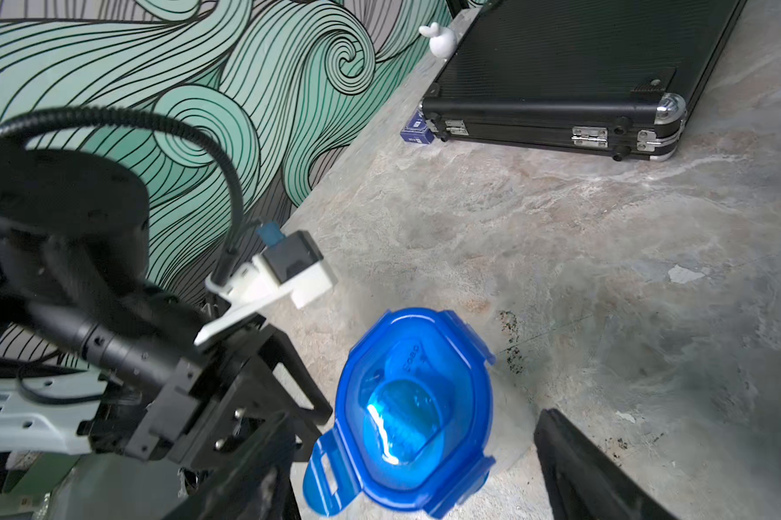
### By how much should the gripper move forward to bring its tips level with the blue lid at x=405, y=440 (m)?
0.026 meters

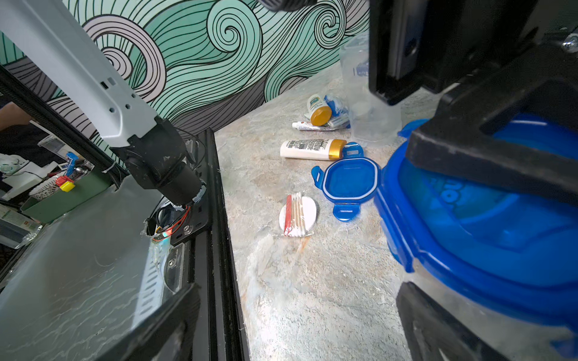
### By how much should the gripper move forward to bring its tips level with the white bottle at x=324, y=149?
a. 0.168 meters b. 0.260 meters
b

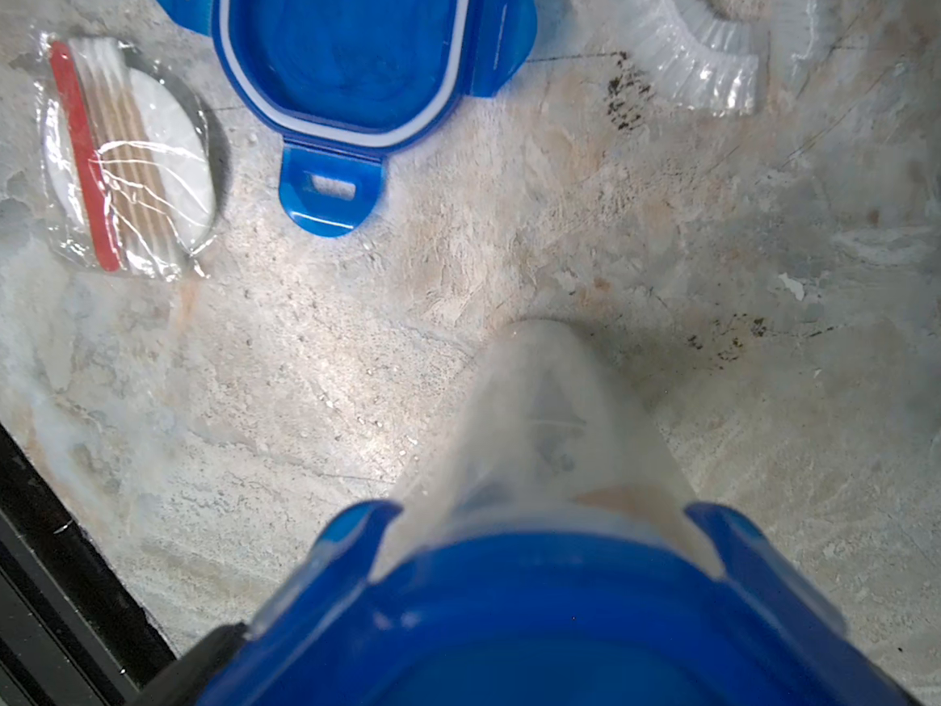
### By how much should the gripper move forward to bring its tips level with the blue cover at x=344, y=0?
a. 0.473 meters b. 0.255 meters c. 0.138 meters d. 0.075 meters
c

